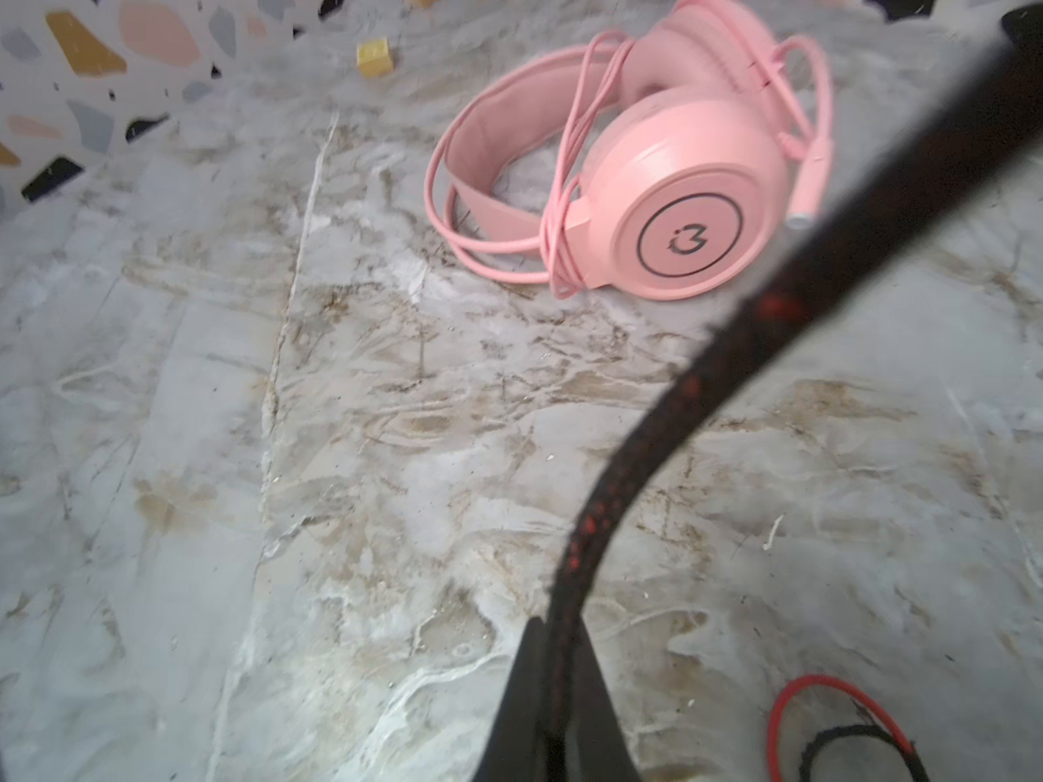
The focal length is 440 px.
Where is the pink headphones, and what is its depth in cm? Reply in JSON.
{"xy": [678, 210], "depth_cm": 20.2}
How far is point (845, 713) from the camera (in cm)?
17.1
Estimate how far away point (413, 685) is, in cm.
19.4
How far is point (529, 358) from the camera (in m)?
0.260
